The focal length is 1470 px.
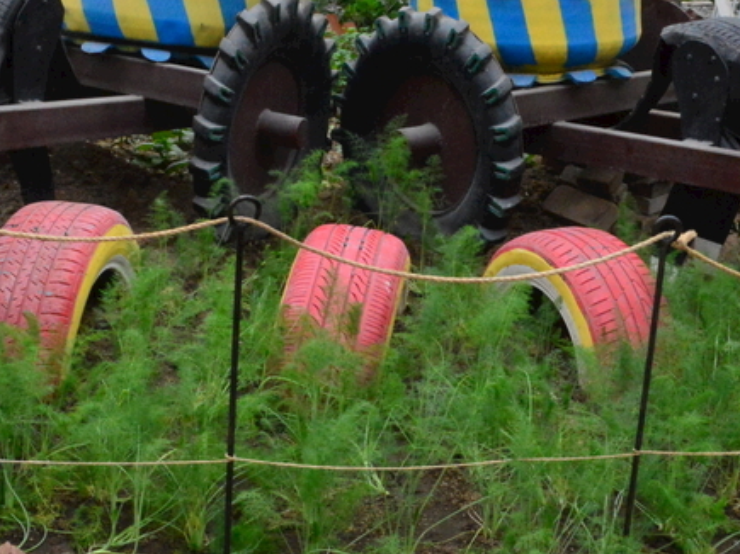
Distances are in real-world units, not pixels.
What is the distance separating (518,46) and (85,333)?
182 centimetres

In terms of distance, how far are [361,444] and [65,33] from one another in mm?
2203

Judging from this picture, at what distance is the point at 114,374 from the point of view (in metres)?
3.39

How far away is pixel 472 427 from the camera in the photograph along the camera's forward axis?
11.3 feet

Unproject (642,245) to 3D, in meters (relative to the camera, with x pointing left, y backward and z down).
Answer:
(-0.59, -3.19, -0.07)

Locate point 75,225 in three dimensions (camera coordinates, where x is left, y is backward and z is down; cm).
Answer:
(77, -387, -14)

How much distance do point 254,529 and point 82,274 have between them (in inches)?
36.0

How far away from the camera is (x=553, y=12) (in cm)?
478

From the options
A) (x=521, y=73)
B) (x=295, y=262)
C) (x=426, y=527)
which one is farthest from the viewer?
(x=521, y=73)

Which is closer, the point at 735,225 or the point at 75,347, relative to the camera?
the point at 75,347

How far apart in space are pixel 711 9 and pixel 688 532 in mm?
4681

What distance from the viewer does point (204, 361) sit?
3.54 m

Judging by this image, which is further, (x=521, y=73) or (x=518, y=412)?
(x=521, y=73)

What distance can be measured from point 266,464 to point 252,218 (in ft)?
1.81

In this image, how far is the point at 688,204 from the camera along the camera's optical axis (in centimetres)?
470

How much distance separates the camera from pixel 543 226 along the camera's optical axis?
5.45m

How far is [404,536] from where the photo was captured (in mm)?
3290

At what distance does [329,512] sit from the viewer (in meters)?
3.20

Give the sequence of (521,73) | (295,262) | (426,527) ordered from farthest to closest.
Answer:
(521,73)
(295,262)
(426,527)

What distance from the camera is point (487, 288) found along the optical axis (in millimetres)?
3898

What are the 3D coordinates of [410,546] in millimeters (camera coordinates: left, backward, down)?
(-87, -3179, 576)

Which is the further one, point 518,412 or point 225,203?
point 225,203

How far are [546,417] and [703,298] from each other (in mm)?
699
